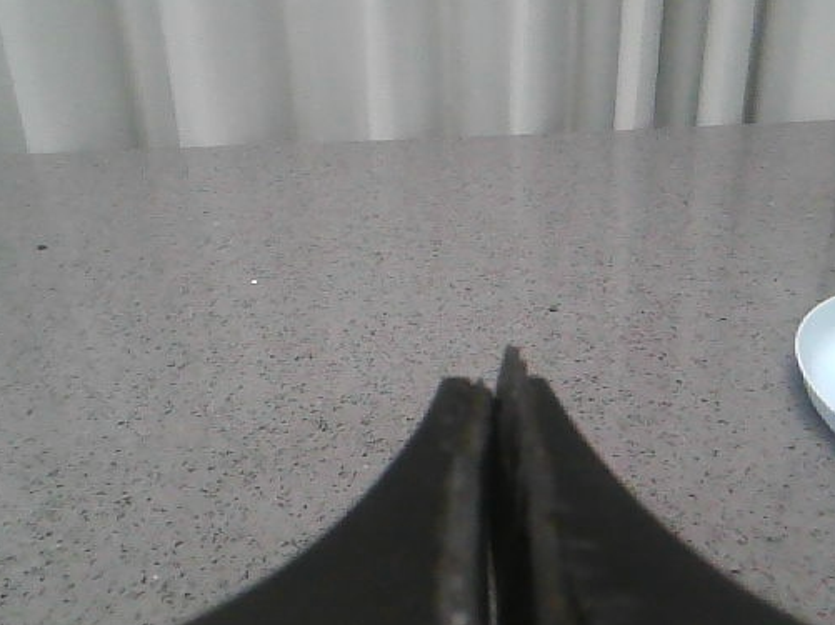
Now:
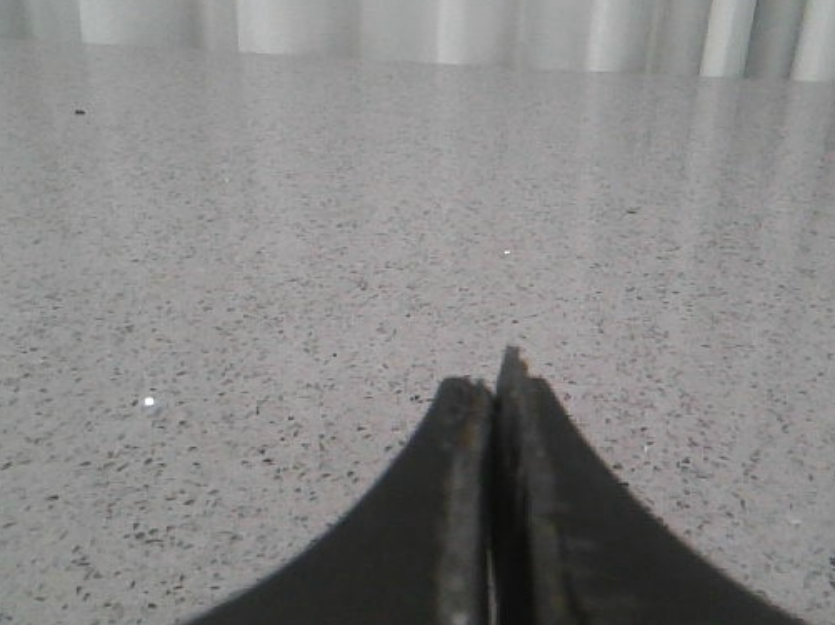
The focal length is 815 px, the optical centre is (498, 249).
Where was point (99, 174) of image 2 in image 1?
[72, 325]
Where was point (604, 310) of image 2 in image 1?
hidden
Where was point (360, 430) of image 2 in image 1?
hidden
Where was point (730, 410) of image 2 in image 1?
hidden
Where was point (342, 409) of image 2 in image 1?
hidden
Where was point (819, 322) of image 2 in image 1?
[711, 417]
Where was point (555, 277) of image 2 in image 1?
hidden
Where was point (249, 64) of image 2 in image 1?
[193, 163]
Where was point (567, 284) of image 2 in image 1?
hidden
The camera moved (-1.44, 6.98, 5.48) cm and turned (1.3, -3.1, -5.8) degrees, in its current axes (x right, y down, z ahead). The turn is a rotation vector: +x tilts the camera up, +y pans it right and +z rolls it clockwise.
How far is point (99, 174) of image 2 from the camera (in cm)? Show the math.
Same point in image 1: (72, 325)
Lens distortion: small
Without the rotation = (72, 325) rotated by (-1.3, 3.1, 5.8) degrees = (120, 301)
Parallax in y = 301 - 174 = 127 px
Pixels from centre = 301 - 249 = 52 px
Depth = (focal length * move down - pixels from centre * move ahead) / parallax = (815 * 6.98 - 52 * 5.48) / 127 = (5688.7 - 284.96) / 127 = 5403.74 / 127 = 42.5 cm
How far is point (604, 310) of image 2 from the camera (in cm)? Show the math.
Same point in image 1: hidden, so can't triangulate
Depth by eye: about 32.2 cm
